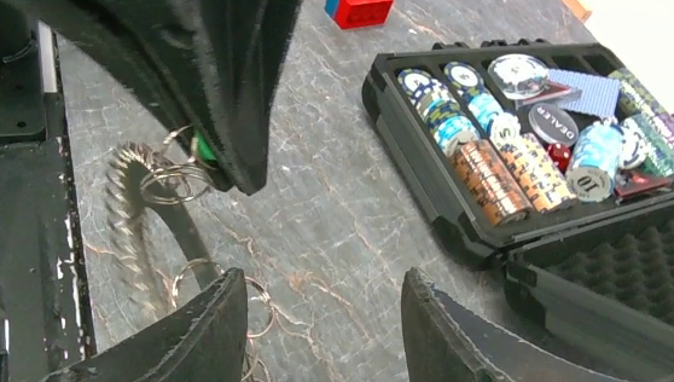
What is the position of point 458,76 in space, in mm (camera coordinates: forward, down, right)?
(492, -105, 113)

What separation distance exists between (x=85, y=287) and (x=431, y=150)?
0.271 metres

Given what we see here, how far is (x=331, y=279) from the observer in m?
0.383

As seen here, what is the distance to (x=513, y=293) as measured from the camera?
14.33 inches

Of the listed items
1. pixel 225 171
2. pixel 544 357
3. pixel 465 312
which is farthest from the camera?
pixel 225 171

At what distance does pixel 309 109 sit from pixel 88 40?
1.184 ft

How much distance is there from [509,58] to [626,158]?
14.7cm

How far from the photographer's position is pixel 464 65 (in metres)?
0.506

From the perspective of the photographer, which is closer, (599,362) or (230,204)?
(599,362)

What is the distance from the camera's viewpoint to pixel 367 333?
364 millimetres

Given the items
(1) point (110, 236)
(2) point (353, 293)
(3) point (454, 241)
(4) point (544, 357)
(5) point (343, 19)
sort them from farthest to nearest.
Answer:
(5) point (343, 19)
(3) point (454, 241)
(2) point (353, 293)
(1) point (110, 236)
(4) point (544, 357)

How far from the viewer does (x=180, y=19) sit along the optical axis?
12.0 cm

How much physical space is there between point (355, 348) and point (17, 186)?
0.257m

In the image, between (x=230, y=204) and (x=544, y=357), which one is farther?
(x=230, y=204)

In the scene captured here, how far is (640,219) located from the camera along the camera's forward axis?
0.446 metres

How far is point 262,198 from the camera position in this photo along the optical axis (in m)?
0.410

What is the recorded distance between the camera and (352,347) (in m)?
0.355

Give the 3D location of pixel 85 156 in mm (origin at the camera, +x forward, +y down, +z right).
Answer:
(387, -25, -188)

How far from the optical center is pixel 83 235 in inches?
13.67

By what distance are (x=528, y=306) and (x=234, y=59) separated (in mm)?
279

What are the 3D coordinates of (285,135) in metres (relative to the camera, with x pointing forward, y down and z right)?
(0.461, -0.048, -0.045)

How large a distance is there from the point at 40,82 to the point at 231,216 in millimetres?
184
